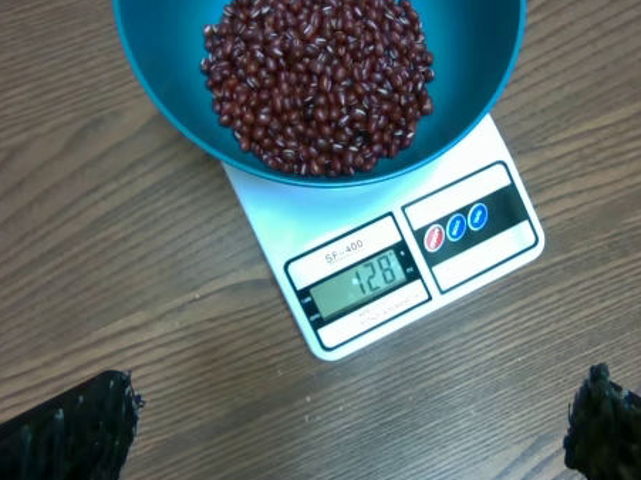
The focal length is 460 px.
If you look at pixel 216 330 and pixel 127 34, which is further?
pixel 216 330

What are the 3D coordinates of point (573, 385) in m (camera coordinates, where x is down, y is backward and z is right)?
(0.090, -0.270, 0.155)

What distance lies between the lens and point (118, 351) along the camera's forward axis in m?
0.273

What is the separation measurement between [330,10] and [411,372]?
207 millimetres

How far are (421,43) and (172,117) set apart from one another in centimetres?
14.1

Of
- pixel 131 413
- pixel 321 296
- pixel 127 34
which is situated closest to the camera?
pixel 131 413

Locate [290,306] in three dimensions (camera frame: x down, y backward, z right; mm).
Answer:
(36, -257, -16)

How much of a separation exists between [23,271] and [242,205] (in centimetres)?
13.3

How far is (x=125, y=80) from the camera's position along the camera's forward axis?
0.289 meters

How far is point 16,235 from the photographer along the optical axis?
0.280 meters

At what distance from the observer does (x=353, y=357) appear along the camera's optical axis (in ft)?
0.893

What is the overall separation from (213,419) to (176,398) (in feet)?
0.080

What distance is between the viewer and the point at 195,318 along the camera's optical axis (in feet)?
0.901

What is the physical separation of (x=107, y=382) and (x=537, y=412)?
25.9cm

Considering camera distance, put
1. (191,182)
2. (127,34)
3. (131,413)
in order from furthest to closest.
(191,182), (127,34), (131,413)

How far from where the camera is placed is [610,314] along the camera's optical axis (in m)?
0.274

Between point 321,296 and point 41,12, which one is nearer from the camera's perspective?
point 321,296

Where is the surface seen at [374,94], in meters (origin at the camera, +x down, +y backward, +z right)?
(-0.074, -0.231, 0.028)

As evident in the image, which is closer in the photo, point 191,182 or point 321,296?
point 321,296

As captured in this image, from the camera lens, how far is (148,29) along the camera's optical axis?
0.201m

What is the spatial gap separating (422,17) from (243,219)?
15.3 centimetres

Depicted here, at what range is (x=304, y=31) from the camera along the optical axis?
237 mm

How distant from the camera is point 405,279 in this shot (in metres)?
0.259
